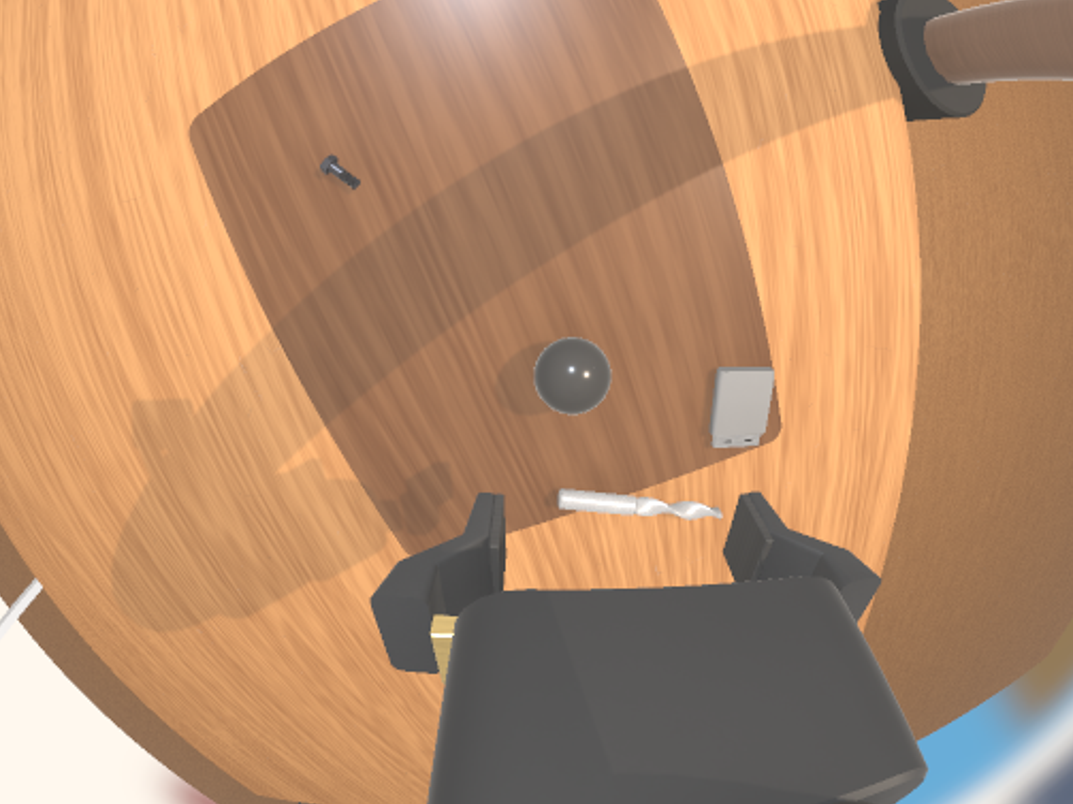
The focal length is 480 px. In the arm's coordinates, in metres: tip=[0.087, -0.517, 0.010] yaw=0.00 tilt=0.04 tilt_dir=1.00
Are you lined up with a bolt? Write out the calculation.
Bolt: pixel (338, 171)
Going straight down, the gripper lands at: (585, 393)
Offset right in the picture ≈ -0.125 m
Offset up in the picture ≈ 0.111 m
Picture right, in the arm's axes = (cos(yaw), sin(yaw)) = (cos(0.00), sin(0.00)) = (1.000, 0.000)
Picture up, in the arm's axes = (-sin(yaw), cos(yaw)) = (0.000, 1.000)
Move = offset right · picture right + offset up · picture up = -0.125 · (1.000, 0.000) + 0.111 · (0.000, 1.000) = (-0.125, 0.111) m
Target = tip + move = (0.087, -0.517) + (-0.125, 0.111) = (-0.038, -0.406) m
Distance to move = √((-0.125)² + 0.111²) = 0.167 m
Lined up (within 0.02 m)? 0.167 ≥ 0.02, so no
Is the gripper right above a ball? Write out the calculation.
Ball: pixel (572, 376)
Going straight down, the gripper lands at: (585, 393)
Offset right in the picture ≈ -0.006 m
Offset up in the picture ≈ 0.009 m
Picture right, in the arm's axes = (cos(yaw), sin(yaw)) = (cos(0.00), sin(0.00)) = (1.000, 0.000)
Picture up, in the arm's axes = (-sin(yaw), cos(yaw)) = (0.000, 1.000)
Move = offset right · picture right + offset up · picture up = -0.006 · (1.000, 0.000) + 0.009 · (0.000, 1.000) = (-0.006, 0.009) m
Target = tip + move = (0.087, -0.517) + (-0.006, 0.009) = (0.081, -0.508) m
Distance to move = √((-0.006)² + 0.009²) = 0.011 m
Lined up (within 0.02 m)? 0.011 < 0.02, so yes
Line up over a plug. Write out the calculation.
Plug: pixel (741, 406)
Going straight down, the gripper lands at: (585, 393)
Offset right in the picture ≈ 0.099 m
Offset up in the picture ≈ -0.019 m
Picture right, in the arm's axes = (cos(yaw), sin(yaw)) = (cos(0.00), sin(0.00)) = (1.000, 0.000)
Picture up, in the arm's axes = (-sin(yaw), cos(yaw)) = (0.000, 1.000)
Move = offset right · picture right + offset up · picture up = 0.099 · (1.000, 0.000) + (-0.019) · (0.000, 1.000) = (0.099, -0.019) m
Target = tip + move = (0.087, -0.517) + (0.099, -0.019) = (0.186, -0.536) m
Distance to move = √(0.099² + (-0.019)²) = 0.101 m
Lined up before moving (within 0.02 m)? 0.101 ≥ 0.02, so no
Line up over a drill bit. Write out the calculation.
Drill bit: pixel (630, 504)
Going straight down, the gripper lands at: (585, 393)
Offset right in the picture ≈ 0.037 m
Offset up in the picture ≈ -0.085 m
Picture right, in the arm's axes = (cos(yaw), sin(yaw)) = (cos(0.00), sin(0.00)) = (1.000, 0.000)
Picture up, in the arm's axes = (-sin(yaw), cos(yaw)) = (0.000, 1.000)
Move = offset right · picture right + offset up · picture up = 0.037 · (1.000, 0.000) + (-0.085) · (0.000, 1.000) = (0.037, -0.085) m
Target = tip + move = (0.087, -0.517) + (0.037, -0.085) = (0.124, -0.602) m
Distance to move = √(0.037² + (-0.085)²) = 0.093 m
Lined up before moving (within 0.02 m)? 0.093 ≥ 0.02, so no
